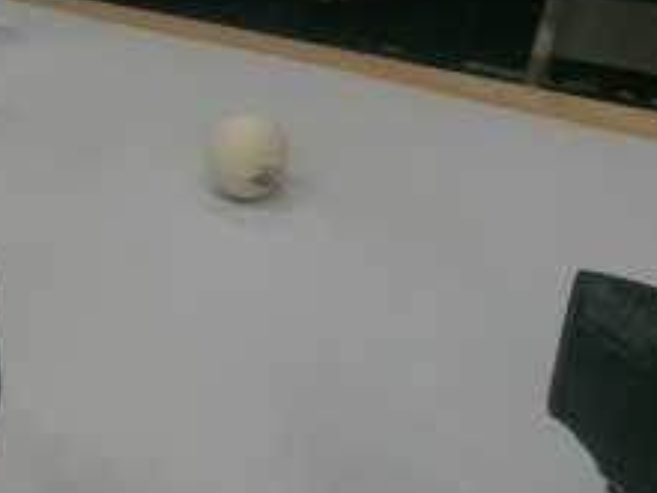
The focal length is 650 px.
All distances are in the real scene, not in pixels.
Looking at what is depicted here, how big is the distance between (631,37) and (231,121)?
62.80 inches

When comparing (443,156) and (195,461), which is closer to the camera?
(195,461)

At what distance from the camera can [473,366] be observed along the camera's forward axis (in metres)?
0.24

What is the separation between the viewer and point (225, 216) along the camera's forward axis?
0.990ft

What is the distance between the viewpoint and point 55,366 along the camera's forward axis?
0.21 metres

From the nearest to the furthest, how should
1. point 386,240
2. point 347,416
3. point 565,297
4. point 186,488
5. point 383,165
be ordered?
point 186,488, point 347,416, point 565,297, point 386,240, point 383,165

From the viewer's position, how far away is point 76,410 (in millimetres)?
200

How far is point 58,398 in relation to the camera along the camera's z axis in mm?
203

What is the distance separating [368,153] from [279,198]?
68 millimetres

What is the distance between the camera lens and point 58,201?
11.78 inches

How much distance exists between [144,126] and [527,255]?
21.8 cm

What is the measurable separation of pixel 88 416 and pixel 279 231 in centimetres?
12.6

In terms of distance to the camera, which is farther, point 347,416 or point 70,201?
point 70,201

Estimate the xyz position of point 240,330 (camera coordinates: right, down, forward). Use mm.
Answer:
(-33, 31, 240)

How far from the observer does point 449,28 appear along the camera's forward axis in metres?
1.83

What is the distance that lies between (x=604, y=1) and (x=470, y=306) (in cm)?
160.8

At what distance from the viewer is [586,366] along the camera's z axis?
8.5 centimetres

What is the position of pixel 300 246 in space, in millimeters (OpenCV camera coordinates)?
(-13, 0, 287)

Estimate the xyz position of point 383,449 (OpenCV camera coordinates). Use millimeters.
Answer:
(16, 62, 203)

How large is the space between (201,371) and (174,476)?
0.04 meters

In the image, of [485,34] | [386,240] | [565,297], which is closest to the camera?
[565,297]

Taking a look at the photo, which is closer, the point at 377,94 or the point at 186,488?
the point at 186,488

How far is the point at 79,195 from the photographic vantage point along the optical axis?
30.6 cm
